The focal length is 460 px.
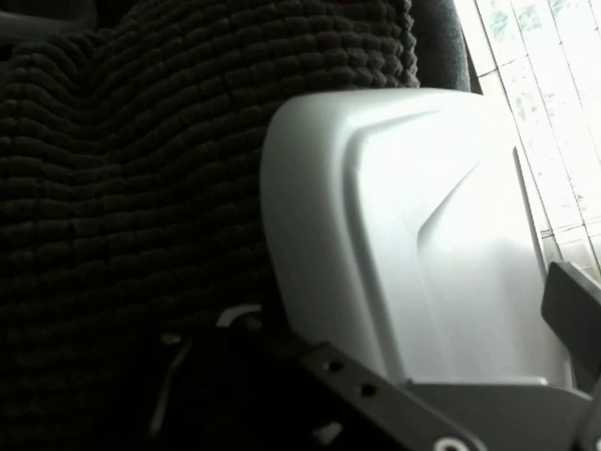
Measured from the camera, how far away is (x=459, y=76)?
1.332ft

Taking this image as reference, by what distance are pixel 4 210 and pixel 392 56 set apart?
0.199 m

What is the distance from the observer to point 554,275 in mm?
149

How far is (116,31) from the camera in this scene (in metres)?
0.260

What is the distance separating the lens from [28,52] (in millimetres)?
245

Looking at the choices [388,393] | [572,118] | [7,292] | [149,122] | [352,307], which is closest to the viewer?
[388,393]

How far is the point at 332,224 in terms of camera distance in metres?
0.130

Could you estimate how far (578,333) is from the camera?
132mm

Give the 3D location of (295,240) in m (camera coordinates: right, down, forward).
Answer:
(-0.001, 0.004, 0.132)

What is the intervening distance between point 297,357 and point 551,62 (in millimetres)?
668

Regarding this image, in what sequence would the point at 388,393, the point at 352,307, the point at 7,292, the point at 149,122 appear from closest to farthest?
the point at 388,393 → the point at 352,307 → the point at 7,292 → the point at 149,122

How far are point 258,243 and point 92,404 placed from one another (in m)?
0.094

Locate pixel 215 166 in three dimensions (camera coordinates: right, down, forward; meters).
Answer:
(-0.039, -0.027, 0.213)

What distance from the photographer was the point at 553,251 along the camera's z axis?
64.9 cm

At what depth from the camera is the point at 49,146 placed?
0.725 ft

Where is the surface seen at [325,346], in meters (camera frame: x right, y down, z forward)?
(0.005, 0.026, 0.098)

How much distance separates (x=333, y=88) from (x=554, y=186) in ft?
1.765

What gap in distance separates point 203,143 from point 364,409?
16.4 centimetres

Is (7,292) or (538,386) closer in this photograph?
(538,386)

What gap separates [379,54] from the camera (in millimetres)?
240

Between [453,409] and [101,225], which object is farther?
[101,225]

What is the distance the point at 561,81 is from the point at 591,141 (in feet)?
0.306
